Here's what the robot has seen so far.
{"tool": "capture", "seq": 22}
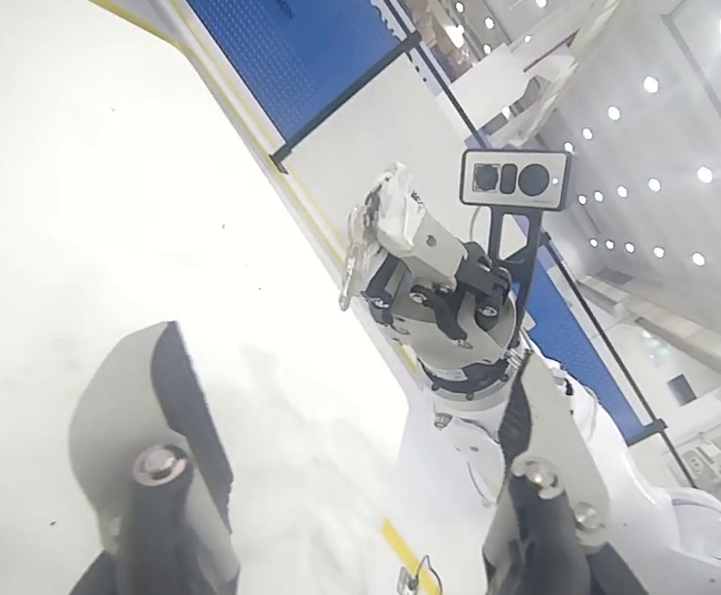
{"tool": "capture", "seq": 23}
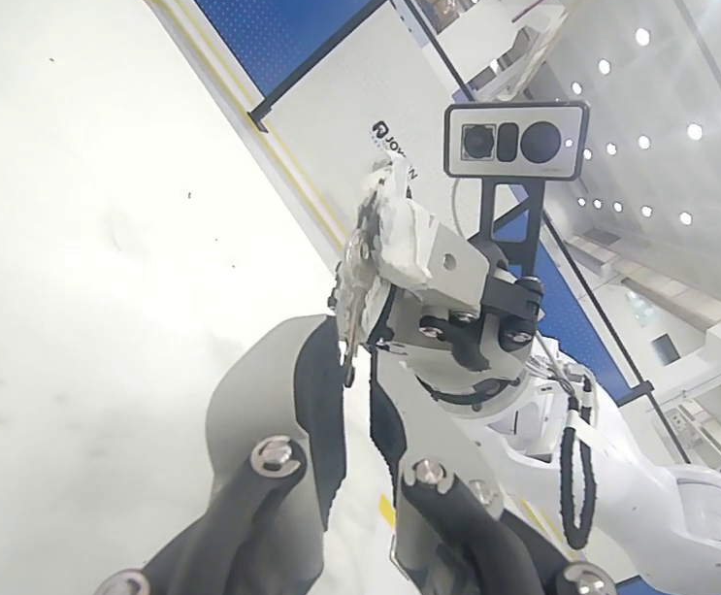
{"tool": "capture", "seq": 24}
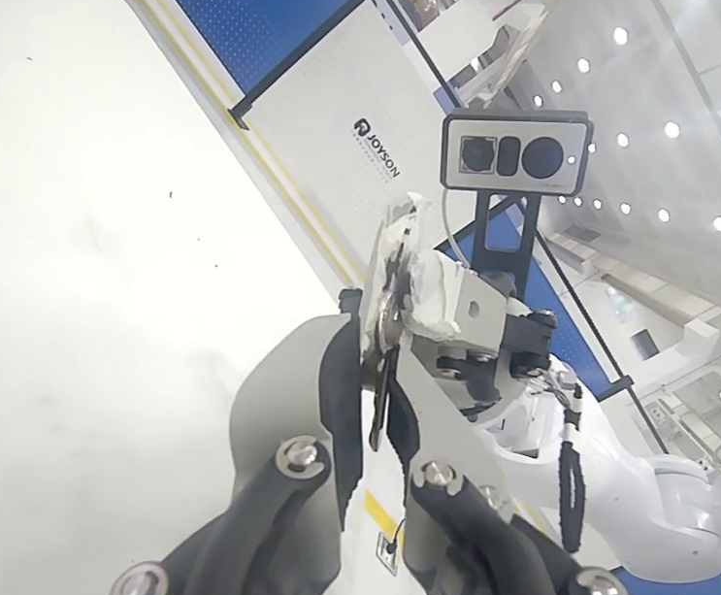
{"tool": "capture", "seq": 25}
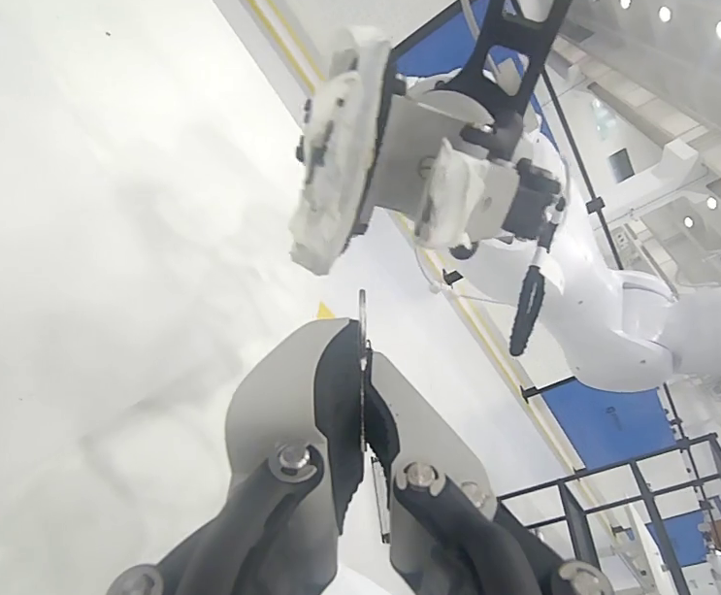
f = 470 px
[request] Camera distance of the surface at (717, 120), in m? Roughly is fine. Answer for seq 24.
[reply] 5.09
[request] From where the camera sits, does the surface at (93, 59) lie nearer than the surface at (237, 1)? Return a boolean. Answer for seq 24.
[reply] true
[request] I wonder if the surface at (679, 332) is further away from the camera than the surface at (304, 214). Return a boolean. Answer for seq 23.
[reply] true
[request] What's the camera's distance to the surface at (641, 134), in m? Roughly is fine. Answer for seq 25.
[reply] 6.28
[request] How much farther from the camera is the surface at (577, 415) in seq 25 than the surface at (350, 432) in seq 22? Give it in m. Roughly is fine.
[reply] 4.16
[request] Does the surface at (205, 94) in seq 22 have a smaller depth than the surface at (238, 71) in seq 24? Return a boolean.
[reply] true
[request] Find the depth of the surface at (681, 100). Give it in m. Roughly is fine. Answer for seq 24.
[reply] 5.40
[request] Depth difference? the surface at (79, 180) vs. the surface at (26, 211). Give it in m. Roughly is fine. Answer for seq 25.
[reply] 0.04
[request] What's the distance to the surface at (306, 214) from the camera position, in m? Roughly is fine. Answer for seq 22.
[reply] 3.34
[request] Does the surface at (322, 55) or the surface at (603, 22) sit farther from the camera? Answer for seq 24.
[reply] surface at (603, 22)
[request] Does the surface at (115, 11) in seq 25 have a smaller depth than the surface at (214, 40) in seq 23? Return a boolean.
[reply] true
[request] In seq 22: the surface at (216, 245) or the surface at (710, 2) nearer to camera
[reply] surface at (216, 245)
